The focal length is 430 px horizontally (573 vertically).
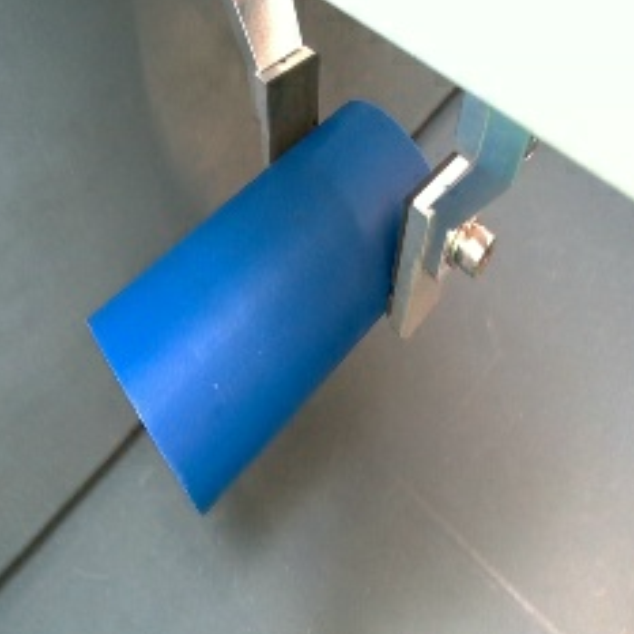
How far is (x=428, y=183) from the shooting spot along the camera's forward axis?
0.124 meters

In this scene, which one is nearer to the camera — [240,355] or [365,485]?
[240,355]

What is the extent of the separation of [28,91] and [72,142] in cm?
1.8

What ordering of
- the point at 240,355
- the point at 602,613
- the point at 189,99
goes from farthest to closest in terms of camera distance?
1. the point at 189,99
2. the point at 602,613
3. the point at 240,355

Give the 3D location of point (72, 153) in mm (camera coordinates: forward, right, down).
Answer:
(163, -94, -47)

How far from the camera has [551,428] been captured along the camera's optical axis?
17.8 centimetres

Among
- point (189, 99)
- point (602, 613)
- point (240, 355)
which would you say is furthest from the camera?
point (189, 99)

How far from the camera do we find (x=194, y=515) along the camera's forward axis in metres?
0.165

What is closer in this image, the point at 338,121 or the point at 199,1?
the point at 338,121

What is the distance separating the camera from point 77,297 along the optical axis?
0.164 meters

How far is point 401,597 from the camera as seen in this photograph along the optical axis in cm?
15.0

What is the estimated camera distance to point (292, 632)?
0.477ft

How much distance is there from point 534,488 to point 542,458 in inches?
0.44

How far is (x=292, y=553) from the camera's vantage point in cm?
15.8

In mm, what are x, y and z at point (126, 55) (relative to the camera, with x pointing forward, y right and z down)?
(173, -77, -79)

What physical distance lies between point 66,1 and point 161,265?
9.3 cm

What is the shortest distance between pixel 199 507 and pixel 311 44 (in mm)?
178

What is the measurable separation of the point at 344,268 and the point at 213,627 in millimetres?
104

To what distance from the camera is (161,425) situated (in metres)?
0.116

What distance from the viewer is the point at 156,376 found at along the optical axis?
0.387ft

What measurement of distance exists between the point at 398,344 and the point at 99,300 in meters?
0.129

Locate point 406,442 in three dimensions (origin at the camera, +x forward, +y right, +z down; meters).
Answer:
(0.177, 0.037, 0.039)
